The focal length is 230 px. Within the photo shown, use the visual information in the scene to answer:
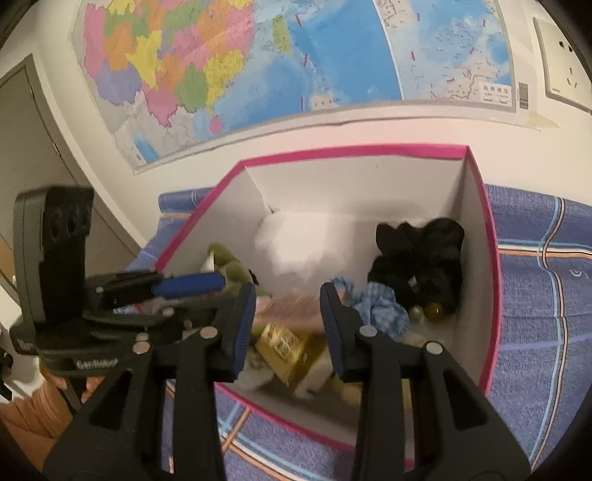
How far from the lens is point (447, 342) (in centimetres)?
14.5

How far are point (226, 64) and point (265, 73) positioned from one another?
60mm

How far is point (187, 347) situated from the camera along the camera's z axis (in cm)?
6.8

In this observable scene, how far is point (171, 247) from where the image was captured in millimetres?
236

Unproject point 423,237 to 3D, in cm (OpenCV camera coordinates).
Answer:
(12.6, 0.5, 18.8)

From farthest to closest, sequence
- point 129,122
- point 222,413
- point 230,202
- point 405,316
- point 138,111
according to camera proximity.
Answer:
point 129,122, point 138,111, point 230,202, point 222,413, point 405,316

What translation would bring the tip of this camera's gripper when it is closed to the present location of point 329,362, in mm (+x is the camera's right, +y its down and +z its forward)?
(28, 53, 8)

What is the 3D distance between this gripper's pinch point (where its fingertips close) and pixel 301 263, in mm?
151

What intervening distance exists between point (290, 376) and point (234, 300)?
0.228 feet

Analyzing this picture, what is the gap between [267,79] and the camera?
0.754ft

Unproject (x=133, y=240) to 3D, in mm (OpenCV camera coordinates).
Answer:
(-1038, 57, 1290)

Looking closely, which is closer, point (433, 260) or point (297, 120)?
point (433, 260)

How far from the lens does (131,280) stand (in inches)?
5.98

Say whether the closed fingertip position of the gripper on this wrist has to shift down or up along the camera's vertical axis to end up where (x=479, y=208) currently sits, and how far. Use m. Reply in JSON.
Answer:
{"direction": "up", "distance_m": 0.054}

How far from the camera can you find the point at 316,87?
0.214m

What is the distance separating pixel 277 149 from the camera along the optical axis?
1.024 ft

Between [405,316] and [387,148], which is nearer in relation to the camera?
[405,316]

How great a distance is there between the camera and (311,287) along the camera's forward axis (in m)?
0.249

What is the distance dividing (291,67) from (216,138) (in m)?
0.190

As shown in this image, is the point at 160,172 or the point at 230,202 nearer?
the point at 230,202

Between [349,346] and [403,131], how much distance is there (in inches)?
8.86

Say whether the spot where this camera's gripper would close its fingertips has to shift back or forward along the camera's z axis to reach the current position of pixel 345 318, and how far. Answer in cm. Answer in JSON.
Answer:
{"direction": "back", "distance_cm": 4.0}

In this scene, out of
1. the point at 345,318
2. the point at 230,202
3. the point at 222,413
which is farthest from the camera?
the point at 230,202

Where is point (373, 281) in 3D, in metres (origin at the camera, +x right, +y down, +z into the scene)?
(0.075, 0.043, 0.188)

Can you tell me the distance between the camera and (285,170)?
28.9cm

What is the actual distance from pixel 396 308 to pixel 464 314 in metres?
0.060

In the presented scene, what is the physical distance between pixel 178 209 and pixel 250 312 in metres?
0.514
